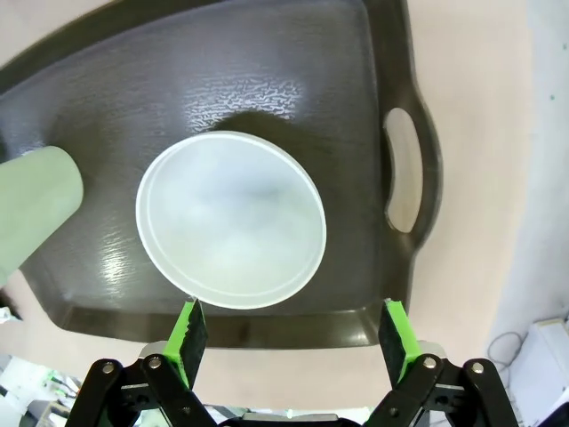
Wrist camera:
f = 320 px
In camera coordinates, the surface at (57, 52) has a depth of 18.1 cm.
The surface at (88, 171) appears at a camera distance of 23.3 cm.
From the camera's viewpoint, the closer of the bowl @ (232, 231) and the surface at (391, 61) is the surface at (391, 61).
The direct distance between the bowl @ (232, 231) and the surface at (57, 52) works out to 20.2 cm.
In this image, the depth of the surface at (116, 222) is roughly 25.4 cm.
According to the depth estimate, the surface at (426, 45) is 17.5 cm from the camera.
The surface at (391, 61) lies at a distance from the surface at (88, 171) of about 24.1 cm.
